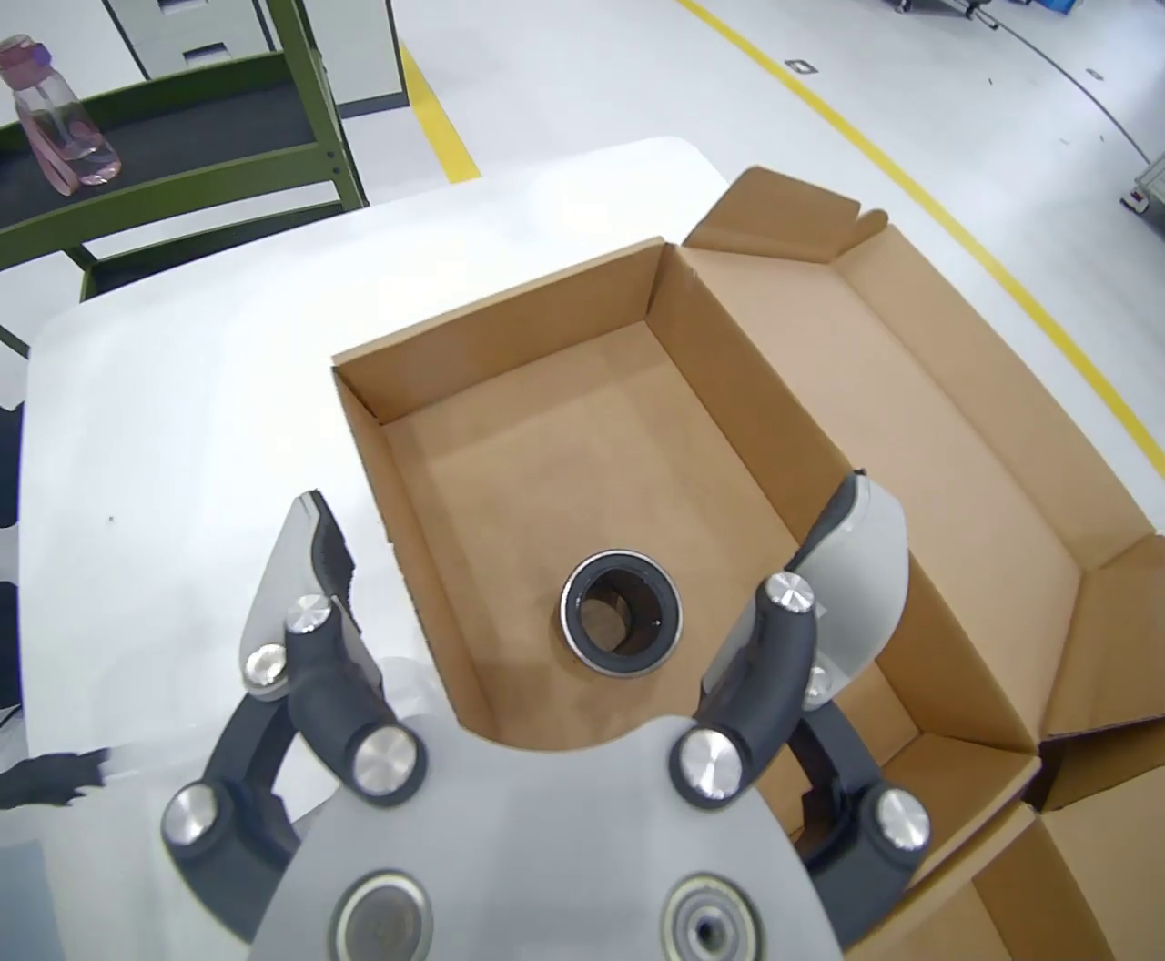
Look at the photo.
To pick up the cylindrical bearing at 621,615, how wide is it across? Report lengths in mm. Reply in plain English.
Around 50 mm across.
depth of the cylindrical bearing at 621,615
Report lengths in mm. Reply in plain English.
Estimated at 235 mm.
